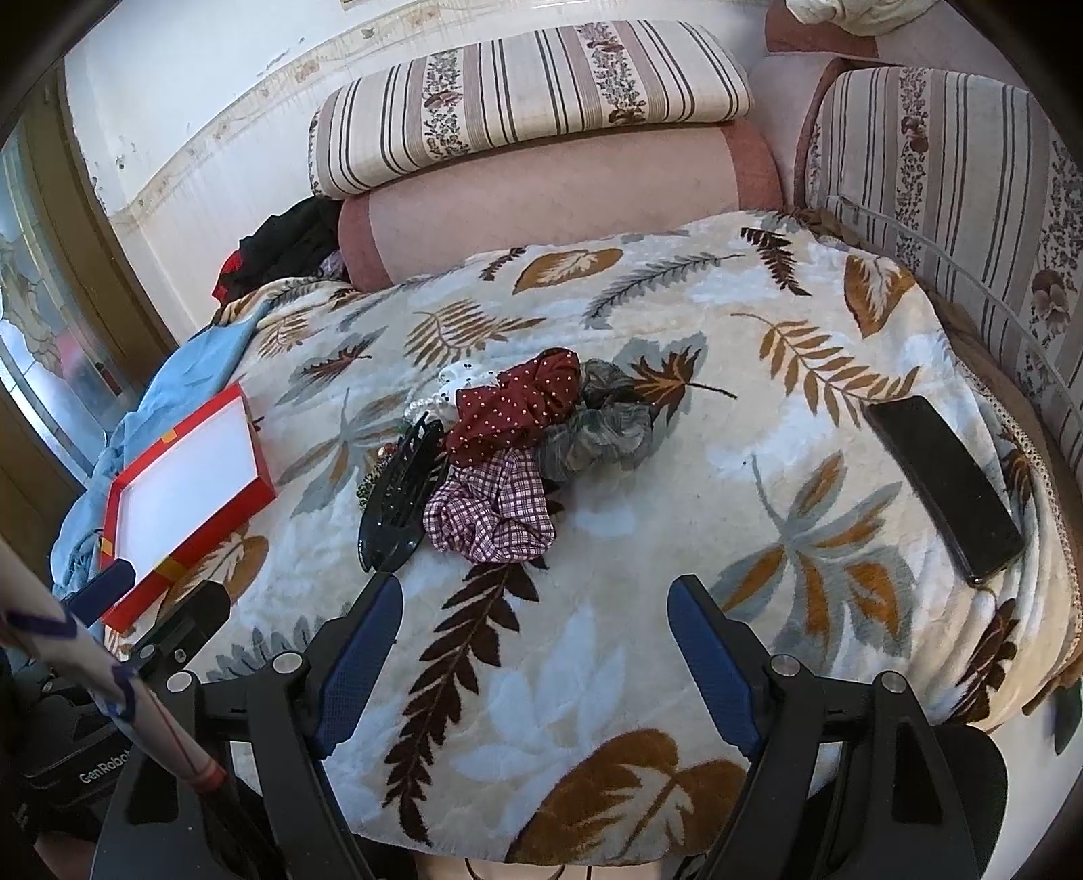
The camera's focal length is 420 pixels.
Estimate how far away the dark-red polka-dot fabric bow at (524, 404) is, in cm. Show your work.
Real size ≈ 8.3 cm
Endpoints: (445, 441), (579, 379)
Apparent size = √((579 − 445)² + (441 − 379)²) = 148 px
Depth = focal length × real size / apparent size = 420 × 8.3 / 148 = 23.6 cm
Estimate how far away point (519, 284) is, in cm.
47.3
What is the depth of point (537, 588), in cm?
22.2
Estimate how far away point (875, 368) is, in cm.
26.7
